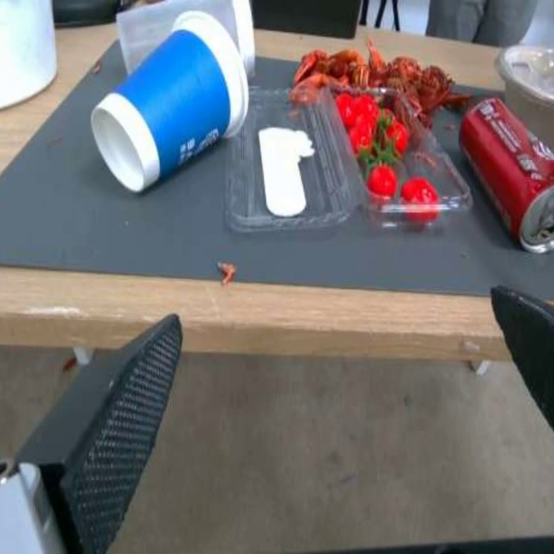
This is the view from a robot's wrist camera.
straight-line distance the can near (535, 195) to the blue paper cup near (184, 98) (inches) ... 11.6
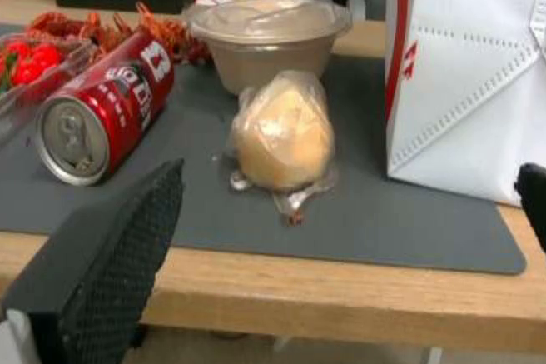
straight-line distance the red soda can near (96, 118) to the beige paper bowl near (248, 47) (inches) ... 5.6
